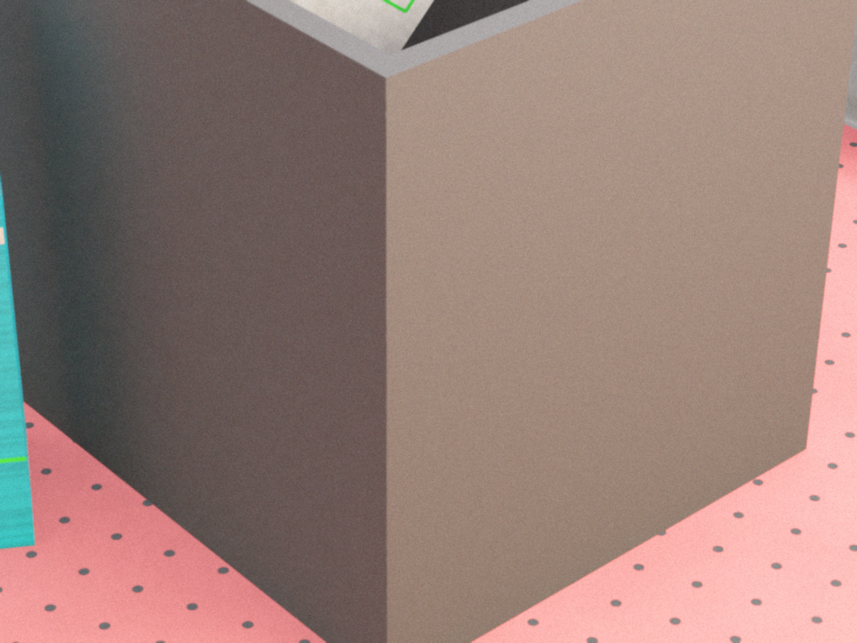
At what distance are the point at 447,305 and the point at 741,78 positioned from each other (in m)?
0.127

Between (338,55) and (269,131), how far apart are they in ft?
0.163

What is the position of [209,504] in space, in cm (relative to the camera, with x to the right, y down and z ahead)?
(-7.4, 6.2, 83.0)

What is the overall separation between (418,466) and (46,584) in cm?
15.6

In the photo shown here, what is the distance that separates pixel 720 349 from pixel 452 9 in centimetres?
19.5

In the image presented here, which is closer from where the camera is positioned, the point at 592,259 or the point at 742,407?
the point at 592,259

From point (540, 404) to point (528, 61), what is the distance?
0.125 metres

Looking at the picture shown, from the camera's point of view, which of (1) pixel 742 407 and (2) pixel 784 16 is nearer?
(2) pixel 784 16

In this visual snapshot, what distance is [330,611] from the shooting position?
792 millimetres

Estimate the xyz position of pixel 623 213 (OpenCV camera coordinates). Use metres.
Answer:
(0.060, -0.033, 0.758)

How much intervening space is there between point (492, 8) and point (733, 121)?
0.570 ft

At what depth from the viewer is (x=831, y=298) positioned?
3.208ft

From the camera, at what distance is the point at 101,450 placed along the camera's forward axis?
0.879 metres

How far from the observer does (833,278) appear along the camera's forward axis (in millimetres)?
990

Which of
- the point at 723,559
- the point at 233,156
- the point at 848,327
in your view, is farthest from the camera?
the point at 848,327

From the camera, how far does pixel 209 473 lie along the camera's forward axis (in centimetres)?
82.1

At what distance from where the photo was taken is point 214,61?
725 millimetres

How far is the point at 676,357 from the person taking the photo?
81.2cm

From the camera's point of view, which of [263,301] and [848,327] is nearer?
[263,301]

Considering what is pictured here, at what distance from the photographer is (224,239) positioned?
758mm

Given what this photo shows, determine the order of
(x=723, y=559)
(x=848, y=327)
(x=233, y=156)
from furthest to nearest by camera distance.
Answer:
1. (x=848, y=327)
2. (x=723, y=559)
3. (x=233, y=156)

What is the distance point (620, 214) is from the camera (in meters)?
0.758

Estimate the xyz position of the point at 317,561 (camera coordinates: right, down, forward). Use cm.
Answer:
(-3.6, 7.7, 78.7)
